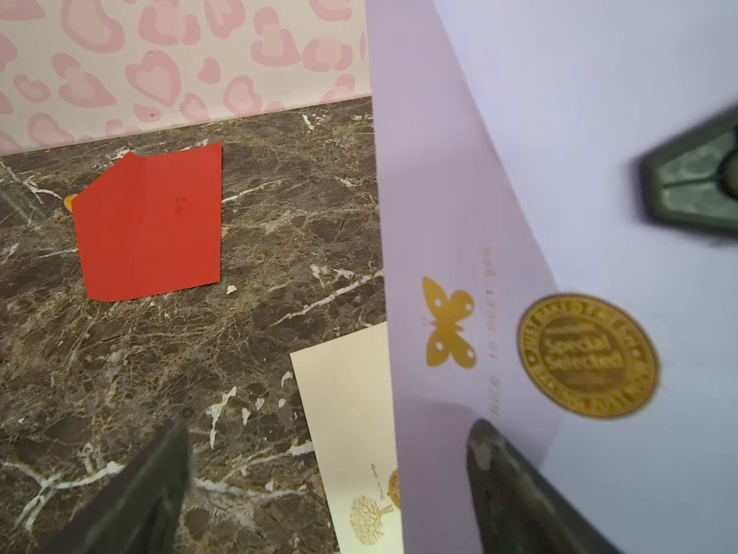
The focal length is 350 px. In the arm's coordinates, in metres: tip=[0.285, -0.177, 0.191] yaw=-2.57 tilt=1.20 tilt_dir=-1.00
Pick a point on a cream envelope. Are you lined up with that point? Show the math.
Cream envelope: at (341, 370)
Where the gripper would land if lowered vertically: (327, 519)
Error right in the image ~ 0.013 m
Error up in the image ~ 0.092 m
Image right, in the arm's axes = (cos(yaw), sin(yaw)) = (cos(-2.57), sin(-2.57)) = (-0.841, -0.541)
Image up, in the arm's axes = (-sin(yaw), cos(yaw)) = (0.541, -0.841)
Move = error right * image right + error up * image up = 0.013 * (-0.841, -0.541) + 0.092 * (0.541, -0.841) = (0.039, -0.084) m
New position = tip + move = (0.285, -0.177) + (0.039, -0.084) = (0.324, -0.261) m
Length of the move = sqrt(0.039**2 + (-0.084)**2) = 0.093 m
Lined up (within 0.02 m)? 0.093 >= 0.02, so no
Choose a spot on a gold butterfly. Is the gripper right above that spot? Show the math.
Gold butterfly: at (458, 310)
Where the gripper would land if lowered vertically: (327, 519)
Error right in the image ~ 0.036 m
Error up in the image ~ 0.022 m
Image right, in the arm's axes = (cos(yaw), sin(yaw)) = (cos(-2.57), sin(-2.57)) = (-0.841, -0.541)
Image up, in the arm's axes = (-sin(yaw), cos(yaw)) = (0.541, -0.841)
Move = error right * image right + error up * image up = 0.036 * (-0.841, -0.541) + 0.022 * (0.541, -0.841) = (-0.018, -0.038) m
New position = tip + move = (0.285, -0.177) + (-0.018, -0.038) = (0.267, -0.215) m
Length of the move = sqrt((-0.018)**2 + (-0.038)**2) = 0.042 m
Lined up (within 0.02 m)? 0.042 >= 0.02, so no
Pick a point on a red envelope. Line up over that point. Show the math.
Red envelope: at (146, 214)
Where the gripper would land if lowered vertically: (327, 519)
Error right in the image ~ -0.206 m
Error up in the image ~ 0.267 m
Image right, in the arm's axes = (cos(yaw), sin(yaw)) = (cos(-2.57), sin(-2.57)) = (-0.841, -0.541)
Image up, in the arm's axes = (-sin(yaw), cos(yaw)) = (0.541, -0.841)
Move = error right * image right + error up * image up = -0.206 * (-0.841, -0.541) + 0.267 * (0.541, -0.841) = (0.318, -0.113) m
New position = tip + move = (0.285, -0.177) + (0.318, -0.113) = (0.603, -0.290) m
Length of the move = sqrt(0.318**2 + (-0.113)**2) = 0.337 m
Lined up already (within 0.02 m)? 0.337 >= 0.02, so no
